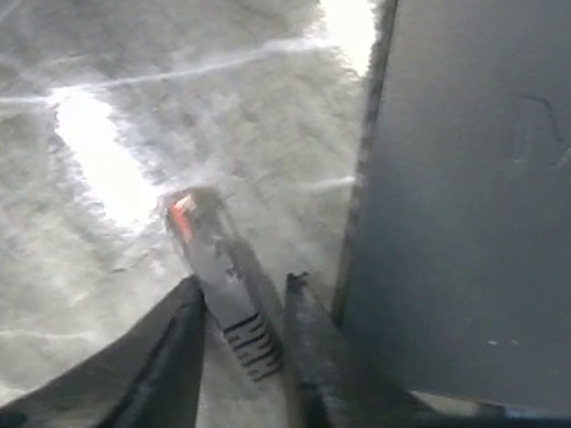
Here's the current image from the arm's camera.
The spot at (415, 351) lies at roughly 0.127 metres from the camera.
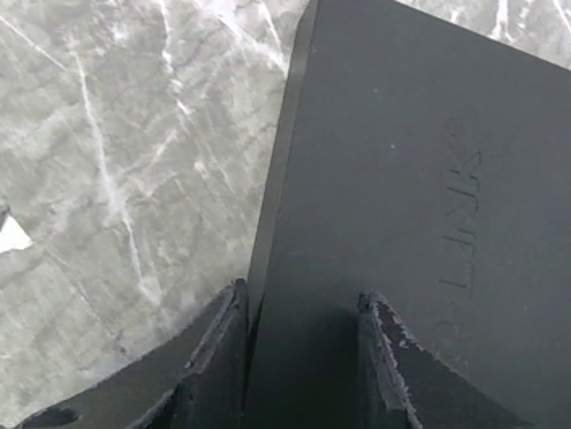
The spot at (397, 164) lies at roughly 0.169 metres from the camera.
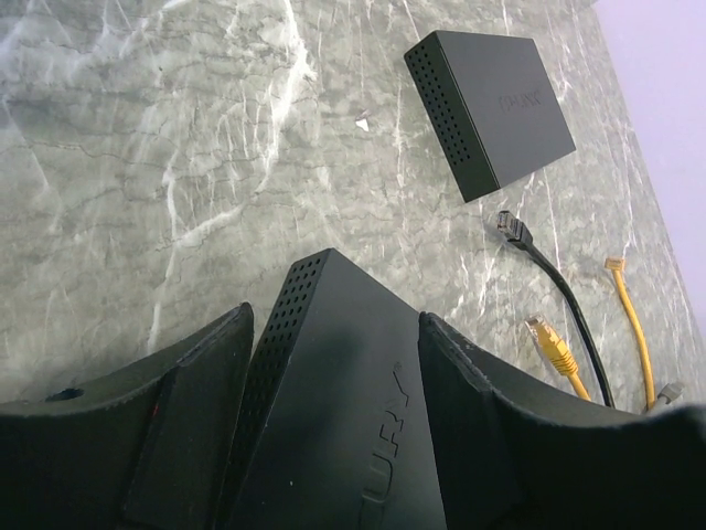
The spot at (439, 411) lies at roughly 0.112 metres from the camera.
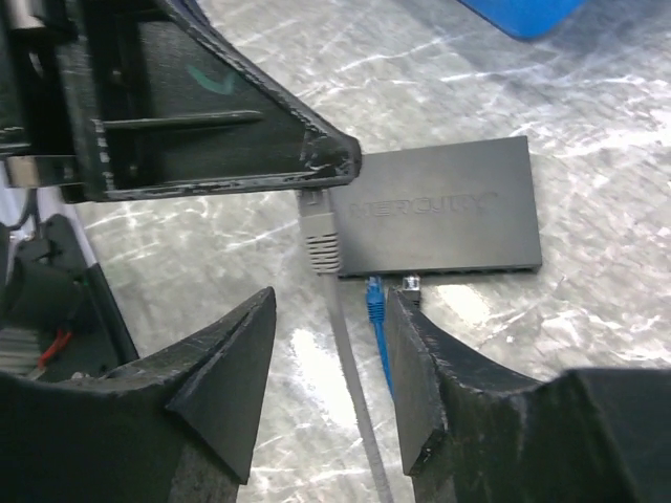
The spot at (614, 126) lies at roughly 0.311 metres from the camera.
